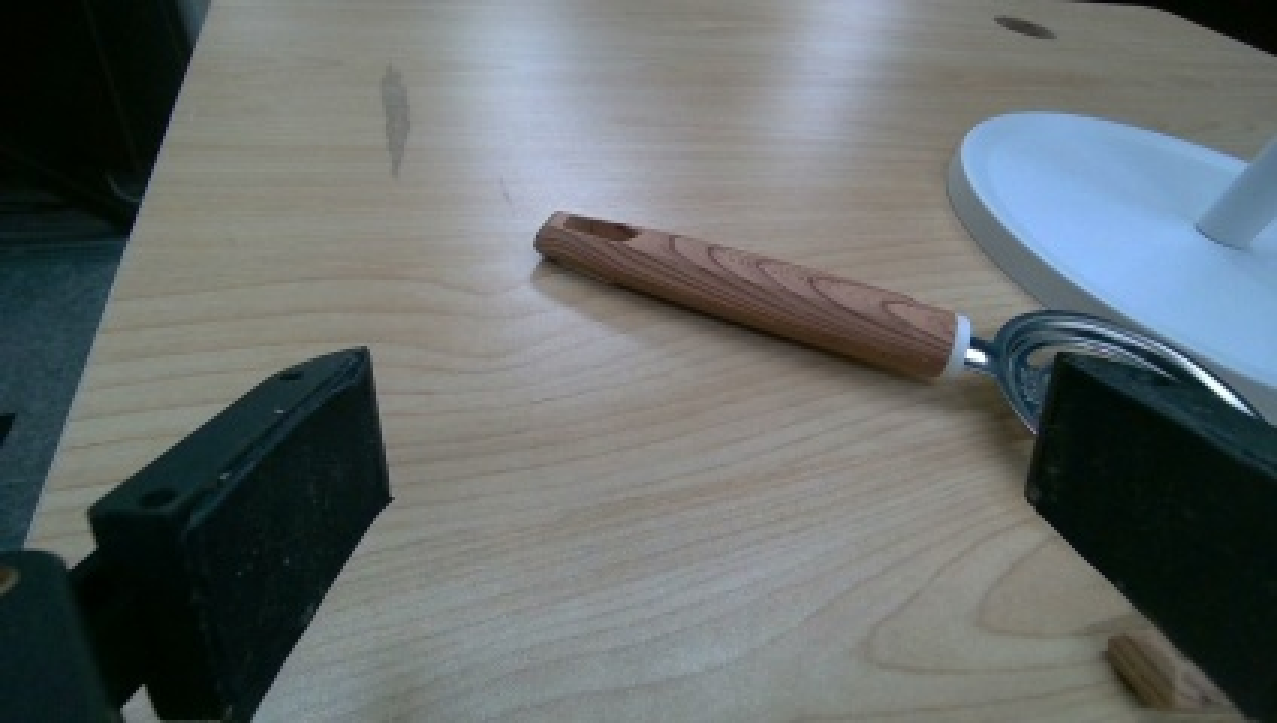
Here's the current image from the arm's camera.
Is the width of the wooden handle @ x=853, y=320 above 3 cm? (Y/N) N
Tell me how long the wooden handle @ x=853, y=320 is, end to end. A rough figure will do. about 12 cm
